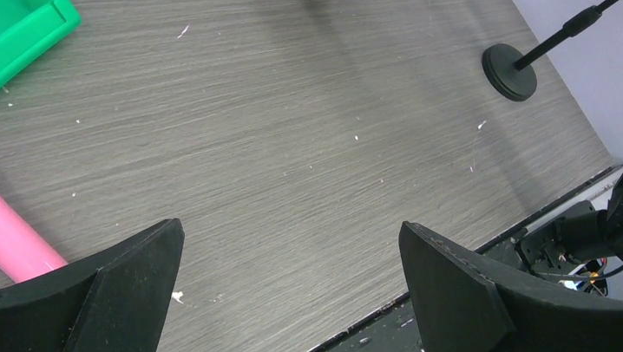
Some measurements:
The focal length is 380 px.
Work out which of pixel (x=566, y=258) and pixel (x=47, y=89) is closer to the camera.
Should be pixel (x=47, y=89).
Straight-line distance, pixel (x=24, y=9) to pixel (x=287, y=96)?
Roughly 11.0 in.
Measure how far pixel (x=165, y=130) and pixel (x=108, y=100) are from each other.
2.4 in or so.
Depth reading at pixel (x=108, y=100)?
I'd say 14.2 in.
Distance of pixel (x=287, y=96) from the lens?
Close to 17.8 in.
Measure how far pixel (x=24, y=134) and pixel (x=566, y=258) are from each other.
Around 26.3 in.
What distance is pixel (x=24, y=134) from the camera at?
Around 12.6 in.
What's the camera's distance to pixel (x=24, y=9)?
That's 13.9 in.
